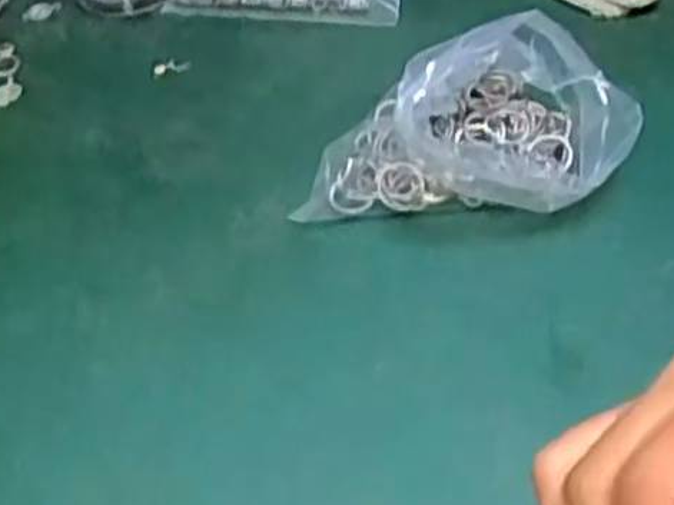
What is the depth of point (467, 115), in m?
0.418
